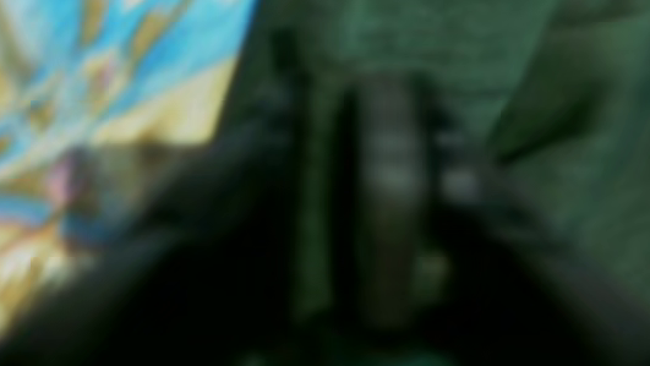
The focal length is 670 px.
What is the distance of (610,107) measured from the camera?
14.7 cm

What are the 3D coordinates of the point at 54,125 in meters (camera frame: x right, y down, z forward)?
(-0.066, -0.014, 0.165)

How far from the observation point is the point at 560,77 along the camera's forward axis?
0.150 meters

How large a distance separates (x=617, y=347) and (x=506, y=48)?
0.099 metres

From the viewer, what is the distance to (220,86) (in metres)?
0.163

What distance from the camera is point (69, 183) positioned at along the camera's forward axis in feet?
0.546

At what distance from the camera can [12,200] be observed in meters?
0.167

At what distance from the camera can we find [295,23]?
0.500 ft

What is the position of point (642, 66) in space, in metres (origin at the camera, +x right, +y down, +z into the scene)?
(0.072, -0.027, 0.147)

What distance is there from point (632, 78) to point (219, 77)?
0.097m

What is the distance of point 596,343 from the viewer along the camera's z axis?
0.211 feet

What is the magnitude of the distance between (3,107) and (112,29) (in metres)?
0.033

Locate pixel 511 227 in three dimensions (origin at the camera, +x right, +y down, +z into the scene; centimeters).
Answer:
(2.3, 0.5, 8.2)

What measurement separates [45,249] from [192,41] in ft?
0.206

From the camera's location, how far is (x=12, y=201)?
6.58 inches

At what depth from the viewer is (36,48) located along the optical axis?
16.3 centimetres

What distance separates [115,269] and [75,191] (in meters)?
0.097
